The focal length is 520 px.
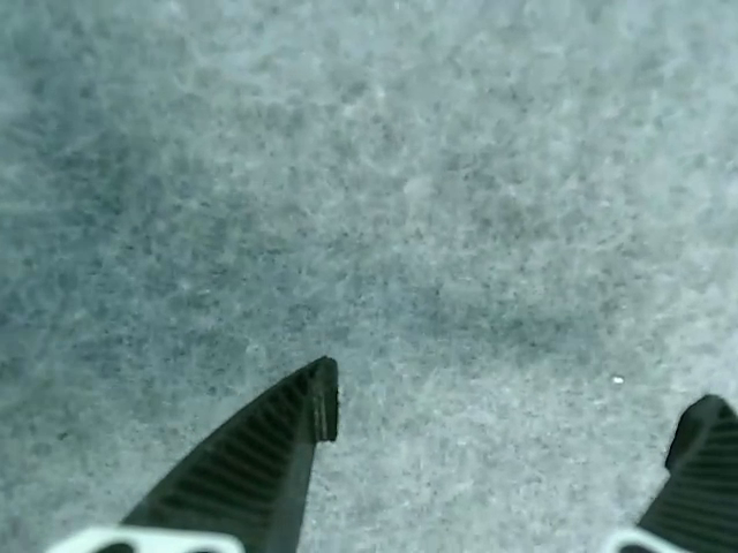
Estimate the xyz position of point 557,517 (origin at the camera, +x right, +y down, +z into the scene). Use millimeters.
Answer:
(47, 64, 138)

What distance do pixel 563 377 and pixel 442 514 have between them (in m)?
0.048

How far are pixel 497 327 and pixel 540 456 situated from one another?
0.037 m

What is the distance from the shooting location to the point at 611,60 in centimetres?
11.9

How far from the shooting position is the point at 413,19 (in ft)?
0.386

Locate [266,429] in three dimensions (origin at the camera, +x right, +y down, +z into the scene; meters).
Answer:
(-0.022, 0.029, 0.100)

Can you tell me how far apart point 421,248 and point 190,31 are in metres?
0.072

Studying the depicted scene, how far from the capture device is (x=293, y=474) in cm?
9.4

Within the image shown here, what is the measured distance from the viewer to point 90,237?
12.5cm

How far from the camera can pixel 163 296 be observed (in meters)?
0.128

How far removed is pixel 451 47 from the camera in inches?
4.66

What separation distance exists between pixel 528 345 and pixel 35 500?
13.6cm

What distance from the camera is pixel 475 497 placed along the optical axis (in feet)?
0.449

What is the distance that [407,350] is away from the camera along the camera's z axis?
0.130 meters

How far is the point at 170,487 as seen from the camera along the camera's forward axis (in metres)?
0.083

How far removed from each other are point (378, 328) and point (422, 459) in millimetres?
37

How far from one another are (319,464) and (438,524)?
3.5cm

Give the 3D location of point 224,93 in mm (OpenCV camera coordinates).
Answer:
(-36, -42, 120)
